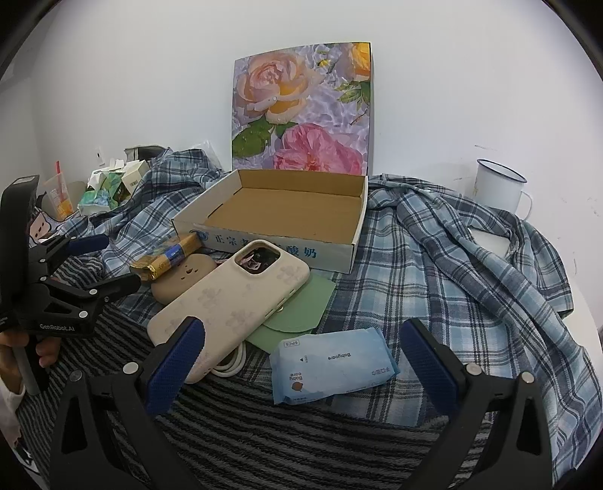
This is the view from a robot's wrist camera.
Say which is more distant from the camera: the spot at (x=255, y=285) or the gold-and-blue foil packet at (x=169, y=258). Tell me briefly. Answer: Looks like the gold-and-blue foil packet at (x=169, y=258).
Depth to the blue wet-wipe pack at (x=335, y=366), please. Tell me briefly. Answer: 13.3 centimeters from the camera.
hey which is further back, the blue plaid shirt at (x=452, y=264) or the empty open cardboard box at (x=286, y=212)
Answer in a sentence. Answer: The more distant is the empty open cardboard box.
